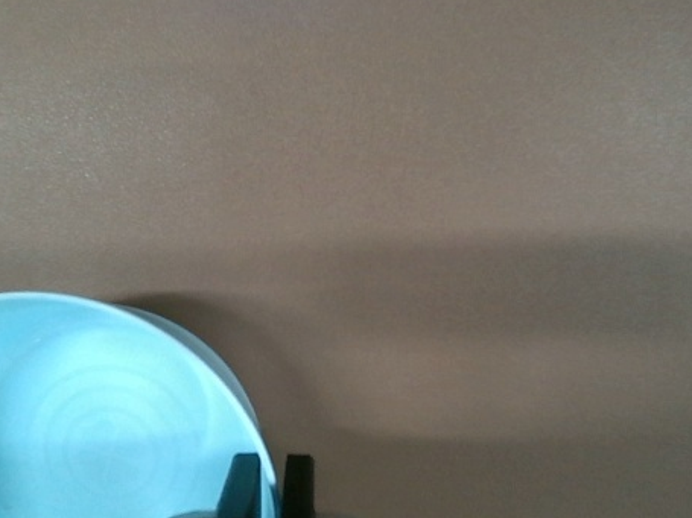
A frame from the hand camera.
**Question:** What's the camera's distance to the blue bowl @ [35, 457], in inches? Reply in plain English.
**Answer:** 7 in or so.

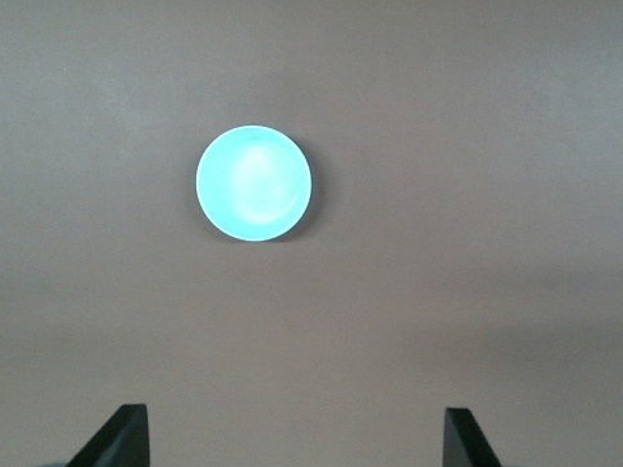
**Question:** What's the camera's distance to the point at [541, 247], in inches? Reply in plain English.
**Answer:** 22 in or so.

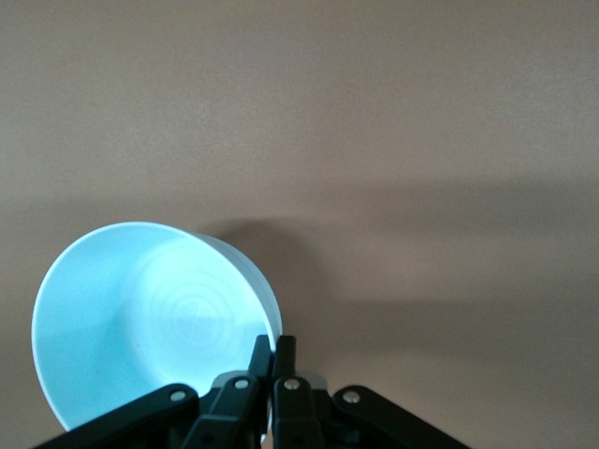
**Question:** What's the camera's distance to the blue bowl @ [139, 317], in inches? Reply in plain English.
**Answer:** 8 in or so.

